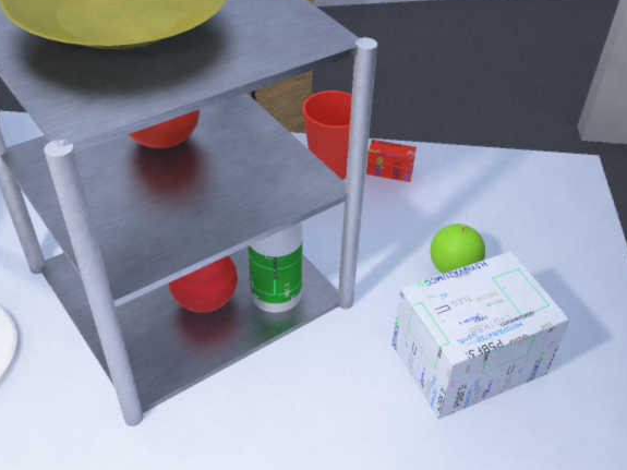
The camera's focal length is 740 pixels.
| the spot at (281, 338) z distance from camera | 81.6 centimeters |
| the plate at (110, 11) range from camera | 63.3 centimeters |
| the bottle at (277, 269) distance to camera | 78.3 centimeters |
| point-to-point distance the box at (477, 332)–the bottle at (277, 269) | 21.8 centimeters |
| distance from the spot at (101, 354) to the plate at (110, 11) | 35.1 centimeters |
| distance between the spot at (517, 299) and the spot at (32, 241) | 53.1 centimeters |
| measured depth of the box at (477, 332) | 70.7 centimeters |
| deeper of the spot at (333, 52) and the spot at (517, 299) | the spot at (517, 299) |
